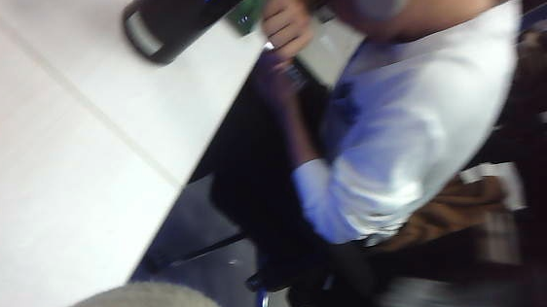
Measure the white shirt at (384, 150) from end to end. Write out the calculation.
True size ≈ 43.1 cm
Endpoints: (325, 239), (471, 20)
Size in the image = √((471 − 325)² + (239 − 20)²) = 263 px
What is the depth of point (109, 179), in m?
0.43
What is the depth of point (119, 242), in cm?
41.9
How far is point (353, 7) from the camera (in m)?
0.68
